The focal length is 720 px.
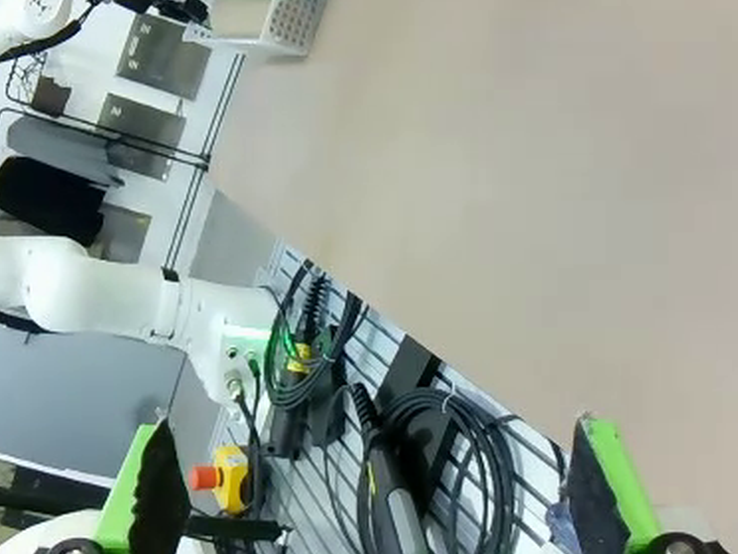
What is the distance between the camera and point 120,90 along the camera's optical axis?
13.310 feet

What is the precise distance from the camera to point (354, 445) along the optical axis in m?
0.83

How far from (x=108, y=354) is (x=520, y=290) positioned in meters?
4.10

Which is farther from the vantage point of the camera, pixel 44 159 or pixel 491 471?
pixel 44 159

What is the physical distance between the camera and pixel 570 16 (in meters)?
0.43

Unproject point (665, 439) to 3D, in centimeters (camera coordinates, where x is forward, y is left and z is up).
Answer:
(30.7, -13.5, -7.6)

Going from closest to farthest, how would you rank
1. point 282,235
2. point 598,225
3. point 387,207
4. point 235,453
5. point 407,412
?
point 598,225 → point 387,207 → point 407,412 → point 282,235 → point 235,453

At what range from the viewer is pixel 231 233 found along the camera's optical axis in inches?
155.36

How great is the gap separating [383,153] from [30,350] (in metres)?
3.95

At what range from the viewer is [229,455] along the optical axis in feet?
3.36

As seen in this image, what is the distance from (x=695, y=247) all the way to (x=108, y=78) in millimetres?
4239

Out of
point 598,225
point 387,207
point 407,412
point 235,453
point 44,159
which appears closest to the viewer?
point 598,225

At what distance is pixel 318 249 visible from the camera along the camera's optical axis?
69.6 centimetres

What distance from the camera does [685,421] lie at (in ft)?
0.98

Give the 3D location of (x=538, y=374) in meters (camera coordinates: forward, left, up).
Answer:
(0.393, -0.094, -0.055)

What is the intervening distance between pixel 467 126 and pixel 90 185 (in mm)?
3943

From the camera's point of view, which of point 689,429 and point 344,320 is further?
point 344,320

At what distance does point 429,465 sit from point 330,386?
0.779ft

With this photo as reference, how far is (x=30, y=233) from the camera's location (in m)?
3.94

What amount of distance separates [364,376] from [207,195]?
12.406ft

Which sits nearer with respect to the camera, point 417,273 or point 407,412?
point 417,273

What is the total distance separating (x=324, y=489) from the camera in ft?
2.86

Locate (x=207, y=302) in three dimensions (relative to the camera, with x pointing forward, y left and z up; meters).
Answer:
(1.046, 0.238, -0.040)
